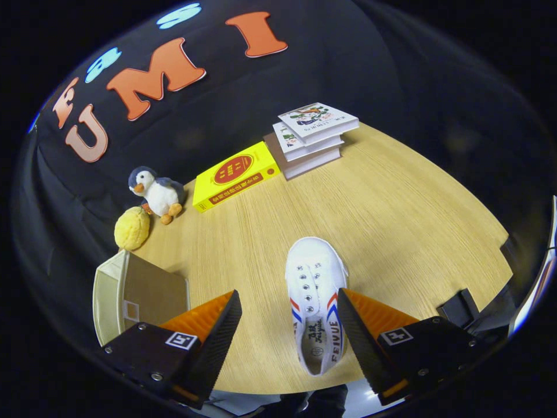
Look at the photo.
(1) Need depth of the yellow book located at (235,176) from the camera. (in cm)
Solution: 50.3 cm
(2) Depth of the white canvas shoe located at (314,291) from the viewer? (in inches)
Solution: 8.2 in
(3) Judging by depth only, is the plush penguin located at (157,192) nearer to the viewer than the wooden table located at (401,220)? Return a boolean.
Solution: False
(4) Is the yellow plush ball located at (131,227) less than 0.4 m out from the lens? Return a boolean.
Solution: False
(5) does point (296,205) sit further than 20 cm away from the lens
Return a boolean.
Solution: True
